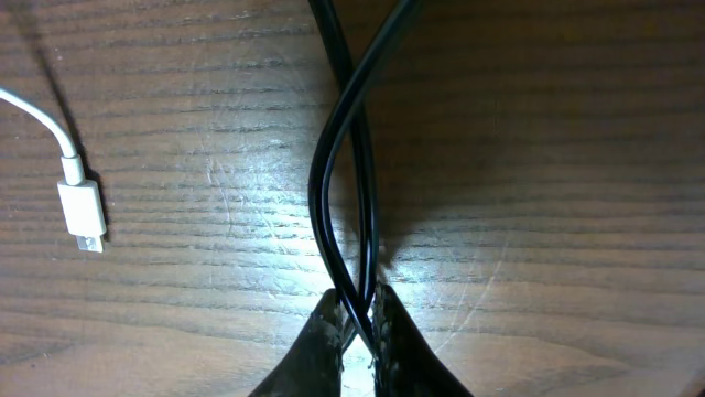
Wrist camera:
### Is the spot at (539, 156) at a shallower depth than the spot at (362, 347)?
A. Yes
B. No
A.

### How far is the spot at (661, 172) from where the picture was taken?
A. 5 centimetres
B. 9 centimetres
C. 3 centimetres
B.

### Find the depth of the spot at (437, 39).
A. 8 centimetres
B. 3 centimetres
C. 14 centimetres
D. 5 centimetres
A.

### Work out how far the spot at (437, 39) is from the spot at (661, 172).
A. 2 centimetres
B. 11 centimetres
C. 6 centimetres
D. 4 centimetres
C.

